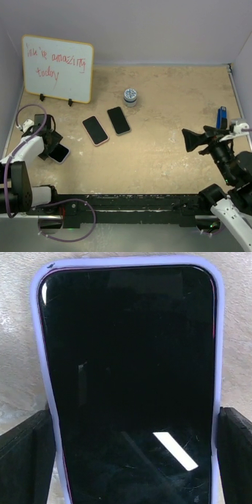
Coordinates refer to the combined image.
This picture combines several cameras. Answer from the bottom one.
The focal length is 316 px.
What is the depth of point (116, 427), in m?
0.143
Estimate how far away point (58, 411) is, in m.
0.138
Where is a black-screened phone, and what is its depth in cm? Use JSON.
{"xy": [130, 403], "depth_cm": 14.0}
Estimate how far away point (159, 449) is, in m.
0.148
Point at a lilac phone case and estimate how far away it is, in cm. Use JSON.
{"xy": [127, 261], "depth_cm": 12.6}
